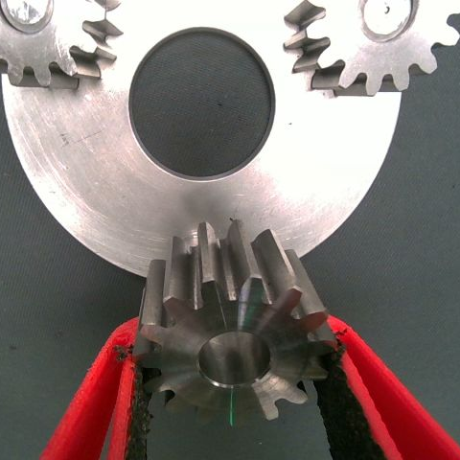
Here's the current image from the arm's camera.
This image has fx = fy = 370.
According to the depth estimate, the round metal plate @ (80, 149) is 13.9 cm from the camera.
